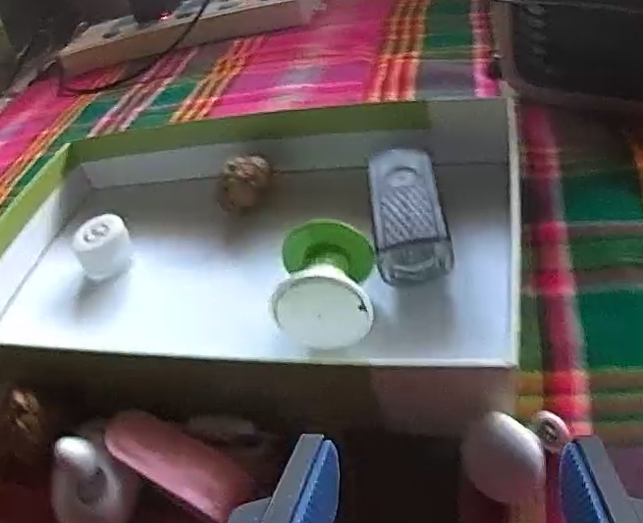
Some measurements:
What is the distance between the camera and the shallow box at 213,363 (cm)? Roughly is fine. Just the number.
17
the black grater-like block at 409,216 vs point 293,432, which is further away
black grater-like block at 409,216
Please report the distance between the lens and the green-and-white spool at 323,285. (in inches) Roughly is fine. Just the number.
8
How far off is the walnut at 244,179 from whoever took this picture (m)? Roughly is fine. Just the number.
0.27
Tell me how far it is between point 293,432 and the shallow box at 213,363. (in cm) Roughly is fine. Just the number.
4
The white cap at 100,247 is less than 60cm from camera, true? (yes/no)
yes
